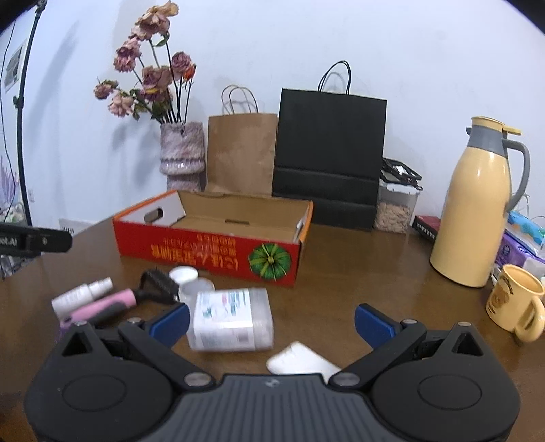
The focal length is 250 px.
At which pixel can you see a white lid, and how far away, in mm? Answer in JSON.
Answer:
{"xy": [184, 274], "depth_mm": 338}

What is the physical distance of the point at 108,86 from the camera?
526mm

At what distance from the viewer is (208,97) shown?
2.123 ft

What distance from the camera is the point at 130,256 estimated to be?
1.316 feet

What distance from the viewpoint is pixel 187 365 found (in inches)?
2.41

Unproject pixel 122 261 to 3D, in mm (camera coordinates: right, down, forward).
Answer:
(-262, 28, 383)

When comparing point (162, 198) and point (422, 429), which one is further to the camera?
point (162, 198)

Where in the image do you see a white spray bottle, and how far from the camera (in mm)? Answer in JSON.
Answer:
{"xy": [82, 294], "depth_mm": 253}

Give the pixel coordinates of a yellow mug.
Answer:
(514, 303)

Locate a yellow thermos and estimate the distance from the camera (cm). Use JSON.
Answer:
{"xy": [477, 211], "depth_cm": 32.4}

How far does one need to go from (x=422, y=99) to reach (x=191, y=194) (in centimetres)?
67.0

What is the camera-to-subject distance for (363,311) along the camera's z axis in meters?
0.12

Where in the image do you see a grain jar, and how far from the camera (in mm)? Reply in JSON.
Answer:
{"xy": [395, 207], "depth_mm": 569}

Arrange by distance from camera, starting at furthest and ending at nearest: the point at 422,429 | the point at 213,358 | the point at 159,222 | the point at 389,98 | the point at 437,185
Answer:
the point at 437,185 → the point at 389,98 → the point at 159,222 → the point at 213,358 → the point at 422,429

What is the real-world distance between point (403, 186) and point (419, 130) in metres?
0.21

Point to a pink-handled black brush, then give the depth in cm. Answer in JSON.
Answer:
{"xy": [116, 303], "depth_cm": 25.9}

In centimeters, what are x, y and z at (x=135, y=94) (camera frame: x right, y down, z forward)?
(-40.3, -44.1, 55.9)

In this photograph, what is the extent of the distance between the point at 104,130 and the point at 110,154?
10.9 cm

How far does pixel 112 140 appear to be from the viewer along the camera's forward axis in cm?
76.5

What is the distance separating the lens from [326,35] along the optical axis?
50.5 cm

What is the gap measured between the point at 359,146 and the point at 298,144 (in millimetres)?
143

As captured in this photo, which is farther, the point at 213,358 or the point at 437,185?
the point at 437,185

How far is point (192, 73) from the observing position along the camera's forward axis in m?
0.43
